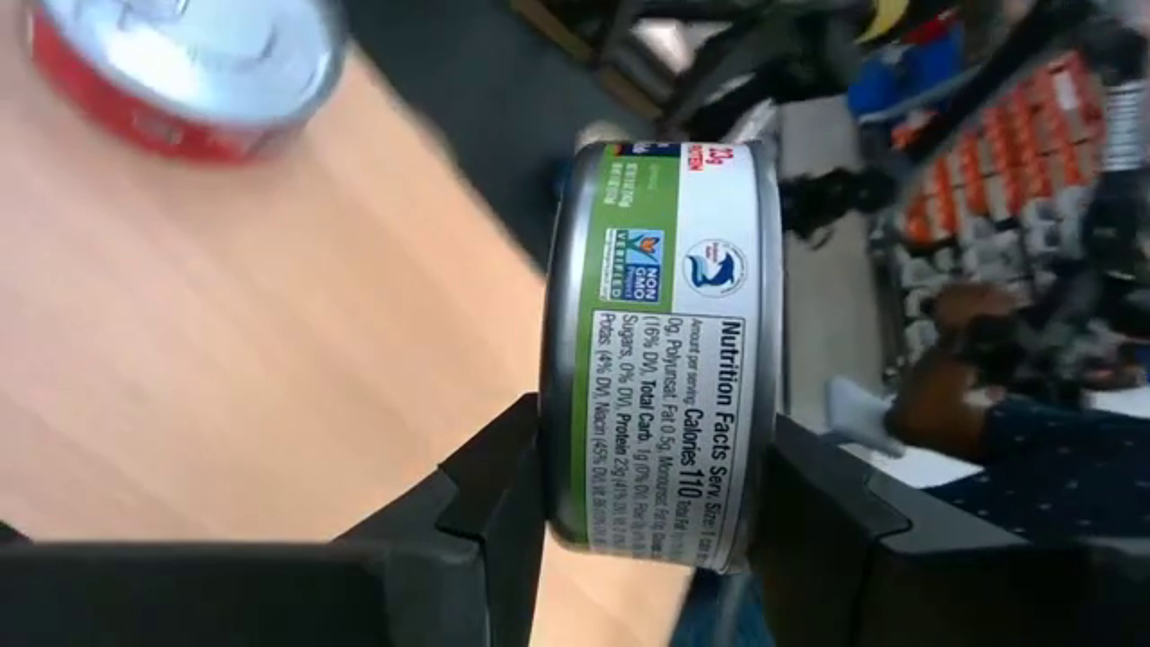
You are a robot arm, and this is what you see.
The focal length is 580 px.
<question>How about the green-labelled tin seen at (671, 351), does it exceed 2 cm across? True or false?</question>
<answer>true</answer>
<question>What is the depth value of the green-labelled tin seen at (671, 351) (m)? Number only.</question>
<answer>0.081</answer>
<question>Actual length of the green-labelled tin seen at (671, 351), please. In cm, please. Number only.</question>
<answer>6.8</answer>
